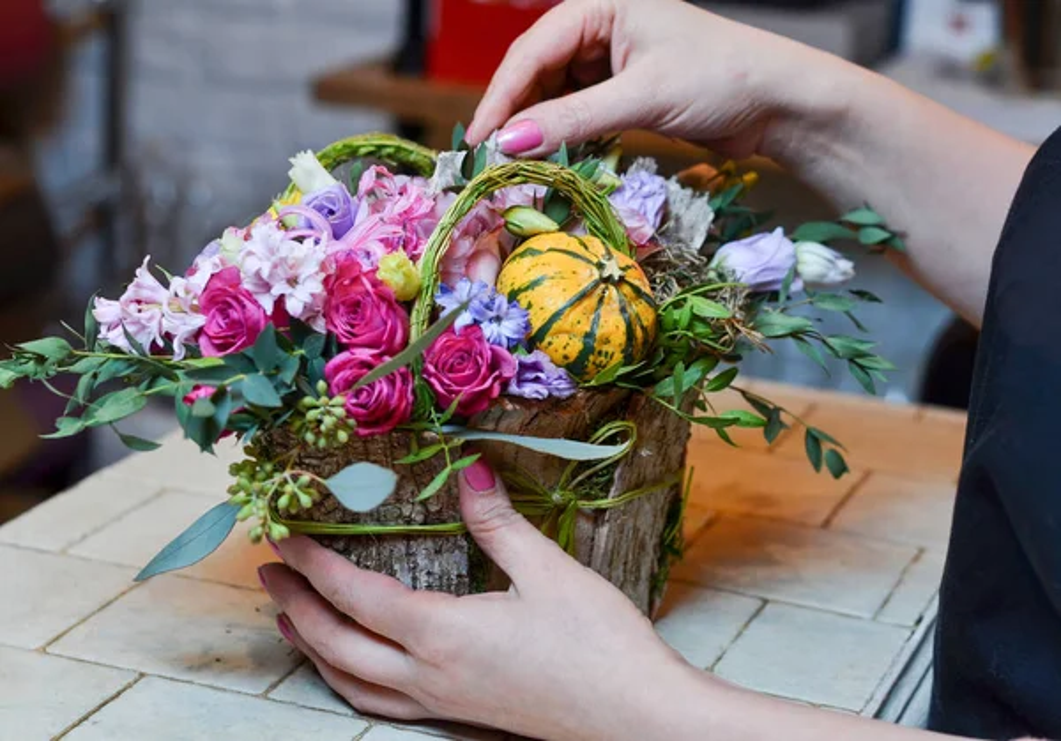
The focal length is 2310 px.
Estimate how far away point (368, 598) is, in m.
0.97
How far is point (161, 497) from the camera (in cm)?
123.2
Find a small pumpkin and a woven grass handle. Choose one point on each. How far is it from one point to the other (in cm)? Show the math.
Small pumpkin: at (582, 301), depth ≈ 96.3 cm
Woven grass handle: at (506, 179), depth ≈ 97.2 cm
Offset across the image ≈ 6.1 cm
Depth offset = 97.2 - 96.3 = 0.9 cm
Total distance = √(offset across the image² + depth offset²) = √(6.1² + 0.9²) = 6.2 cm
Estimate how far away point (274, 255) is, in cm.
92.3
